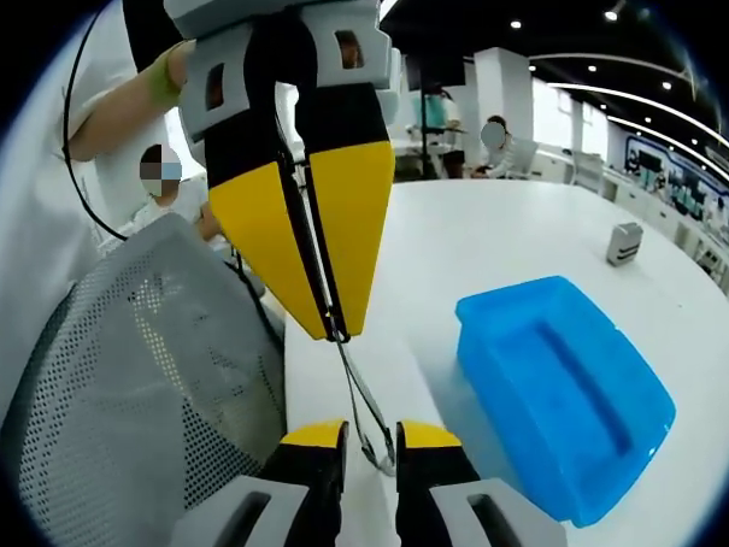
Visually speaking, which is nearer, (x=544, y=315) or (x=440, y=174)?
(x=544, y=315)

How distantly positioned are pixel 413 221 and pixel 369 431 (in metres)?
0.363

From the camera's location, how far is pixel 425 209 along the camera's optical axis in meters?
0.492

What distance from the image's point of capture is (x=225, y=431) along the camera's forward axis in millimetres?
130

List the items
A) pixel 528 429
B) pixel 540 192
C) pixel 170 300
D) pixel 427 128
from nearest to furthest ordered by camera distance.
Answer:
pixel 528 429 < pixel 170 300 < pixel 540 192 < pixel 427 128

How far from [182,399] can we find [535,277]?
0.372m

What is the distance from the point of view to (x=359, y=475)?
0.391ft

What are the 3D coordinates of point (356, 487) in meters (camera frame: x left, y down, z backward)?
(0.006, 0.127, -0.112)

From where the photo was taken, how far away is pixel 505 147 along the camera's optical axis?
6.146 feet

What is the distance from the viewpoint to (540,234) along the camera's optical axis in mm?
370

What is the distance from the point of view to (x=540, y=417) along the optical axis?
0.125 meters

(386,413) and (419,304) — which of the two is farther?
(419,304)

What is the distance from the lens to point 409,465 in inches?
2.40

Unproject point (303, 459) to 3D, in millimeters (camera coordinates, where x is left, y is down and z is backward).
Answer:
(19, 55, -59)

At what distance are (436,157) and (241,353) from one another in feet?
7.451

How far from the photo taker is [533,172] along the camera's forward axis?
8.918 feet

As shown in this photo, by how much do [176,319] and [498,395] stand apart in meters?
0.220

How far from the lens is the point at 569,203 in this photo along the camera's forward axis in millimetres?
544

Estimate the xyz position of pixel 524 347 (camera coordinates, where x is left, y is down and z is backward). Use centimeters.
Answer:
(-13.7, 6.0, -17.9)

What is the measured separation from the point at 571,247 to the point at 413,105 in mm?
1851

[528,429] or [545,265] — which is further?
[545,265]

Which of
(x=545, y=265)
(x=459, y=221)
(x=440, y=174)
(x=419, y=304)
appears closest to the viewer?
(x=419, y=304)

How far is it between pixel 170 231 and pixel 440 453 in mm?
230
